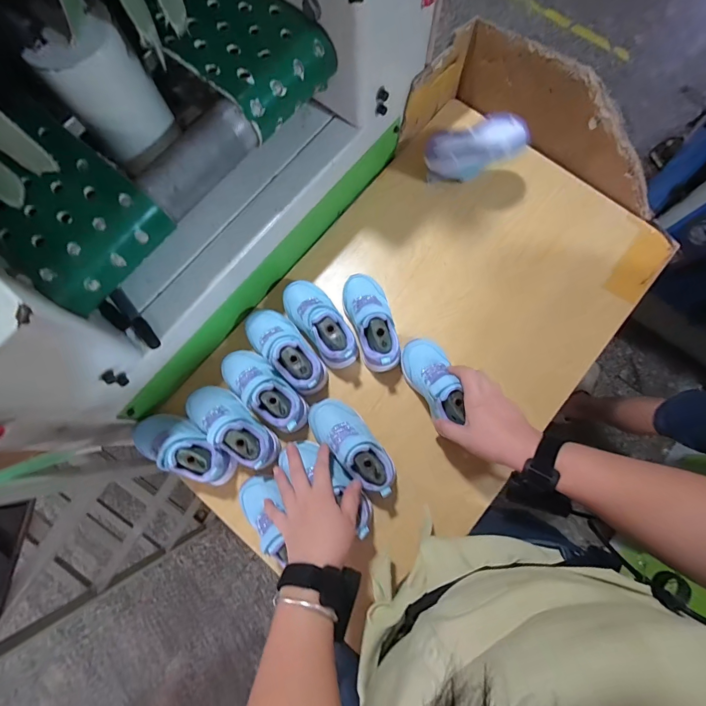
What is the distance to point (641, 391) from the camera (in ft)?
4.513

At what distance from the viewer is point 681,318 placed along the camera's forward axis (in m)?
1.218

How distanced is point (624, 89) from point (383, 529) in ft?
6.448

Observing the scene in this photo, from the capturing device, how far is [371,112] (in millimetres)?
515

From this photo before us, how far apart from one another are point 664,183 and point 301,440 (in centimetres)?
142.1

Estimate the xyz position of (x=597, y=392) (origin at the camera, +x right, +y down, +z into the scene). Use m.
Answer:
(0.876, 0.142, 1.337)

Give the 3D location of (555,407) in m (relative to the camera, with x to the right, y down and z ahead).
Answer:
(0.312, 0.084, 0.574)

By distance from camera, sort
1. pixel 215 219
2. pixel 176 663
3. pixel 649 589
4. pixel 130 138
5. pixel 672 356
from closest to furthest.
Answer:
pixel 649 589 < pixel 130 138 < pixel 215 219 < pixel 176 663 < pixel 672 356

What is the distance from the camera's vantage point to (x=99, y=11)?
37.5cm

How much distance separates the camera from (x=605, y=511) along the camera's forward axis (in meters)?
0.374

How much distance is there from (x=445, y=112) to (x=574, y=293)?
1.313 ft

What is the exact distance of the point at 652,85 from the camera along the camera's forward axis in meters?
1.533

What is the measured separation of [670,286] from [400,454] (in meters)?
1.114

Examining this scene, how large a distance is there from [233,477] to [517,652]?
0.440 meters

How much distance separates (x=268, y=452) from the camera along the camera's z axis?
52.4cm

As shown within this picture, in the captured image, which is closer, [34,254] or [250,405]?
[34,254]

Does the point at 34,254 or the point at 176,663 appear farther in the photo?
the point at 176,663

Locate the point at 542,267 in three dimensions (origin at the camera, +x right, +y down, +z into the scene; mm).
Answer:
(326, -147, 641)

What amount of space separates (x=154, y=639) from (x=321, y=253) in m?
1.383

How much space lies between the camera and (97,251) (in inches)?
15.00

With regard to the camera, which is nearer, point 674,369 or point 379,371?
point 379,371

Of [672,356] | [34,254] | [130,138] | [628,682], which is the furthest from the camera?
[672,356]

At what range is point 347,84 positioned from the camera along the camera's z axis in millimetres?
476
